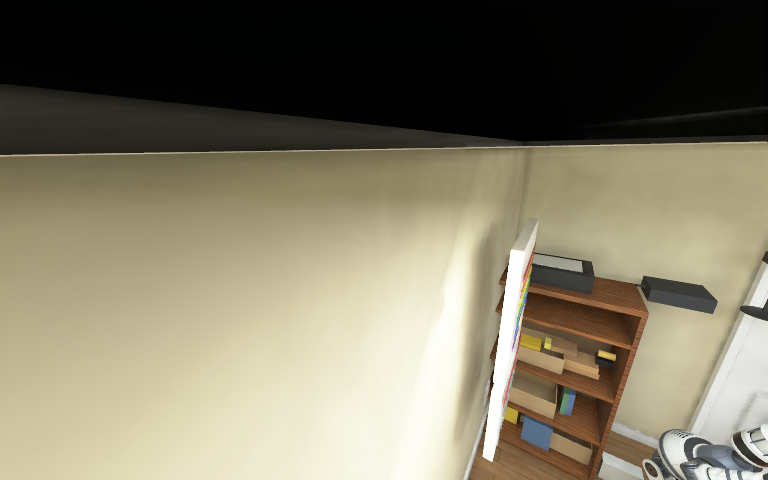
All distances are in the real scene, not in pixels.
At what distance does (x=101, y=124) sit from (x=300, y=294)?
0.906 feet

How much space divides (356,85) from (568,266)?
2324mm

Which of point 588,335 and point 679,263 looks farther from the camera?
point 679,263

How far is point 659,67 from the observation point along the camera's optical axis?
0.608 feet

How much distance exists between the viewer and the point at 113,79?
0.191 metres

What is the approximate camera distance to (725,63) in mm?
179

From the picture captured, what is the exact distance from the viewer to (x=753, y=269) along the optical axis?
1.865 metres

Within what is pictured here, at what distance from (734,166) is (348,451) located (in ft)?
9.247

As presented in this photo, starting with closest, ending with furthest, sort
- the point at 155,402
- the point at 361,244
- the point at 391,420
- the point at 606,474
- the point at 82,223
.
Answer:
1. the point at 82,223
2. the point at 155,402
3. the point at 361,244
4. the point at 391,420
5. the point at 606,474

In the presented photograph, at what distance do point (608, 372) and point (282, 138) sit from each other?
2.902 meters

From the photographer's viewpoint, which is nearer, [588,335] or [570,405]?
[588,335]

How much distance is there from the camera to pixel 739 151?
1.760m

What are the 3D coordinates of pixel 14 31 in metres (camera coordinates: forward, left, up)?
(0.115, 0.156, 0.088)

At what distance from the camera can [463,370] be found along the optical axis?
59.70 inches

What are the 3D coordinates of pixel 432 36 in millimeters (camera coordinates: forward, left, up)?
(128, -23, 95)

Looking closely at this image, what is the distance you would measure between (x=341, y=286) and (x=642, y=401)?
3.368 m

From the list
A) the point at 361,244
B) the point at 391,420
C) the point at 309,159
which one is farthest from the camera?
the point at 391,420

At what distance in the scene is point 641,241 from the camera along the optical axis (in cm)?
214.3

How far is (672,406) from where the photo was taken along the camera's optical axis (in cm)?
232.7

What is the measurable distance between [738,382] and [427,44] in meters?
3.381

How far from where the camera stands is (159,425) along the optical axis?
273 millimetres

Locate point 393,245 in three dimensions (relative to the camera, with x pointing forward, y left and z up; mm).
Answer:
(621, -22, -13)
